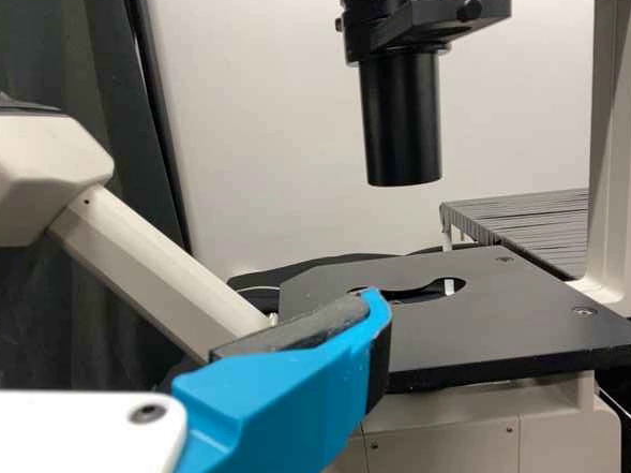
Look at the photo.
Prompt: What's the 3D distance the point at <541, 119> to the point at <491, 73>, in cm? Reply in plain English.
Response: The point at <541, 119> and the point at <491, 73> sit about 15.4 cm from each other.

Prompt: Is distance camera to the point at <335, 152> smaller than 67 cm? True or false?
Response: False.

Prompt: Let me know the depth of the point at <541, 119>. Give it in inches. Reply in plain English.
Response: The camera is separated from the point at <541, 119> by 42.4 in.

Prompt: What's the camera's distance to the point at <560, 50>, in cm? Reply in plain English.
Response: Measured from the camera, the point at <560, 50> is 104.3 cm away.

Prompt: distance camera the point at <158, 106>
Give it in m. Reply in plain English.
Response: Measured from the camera, the point at <158, 106> is 1.099 m away.

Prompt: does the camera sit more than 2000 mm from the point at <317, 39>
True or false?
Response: False.

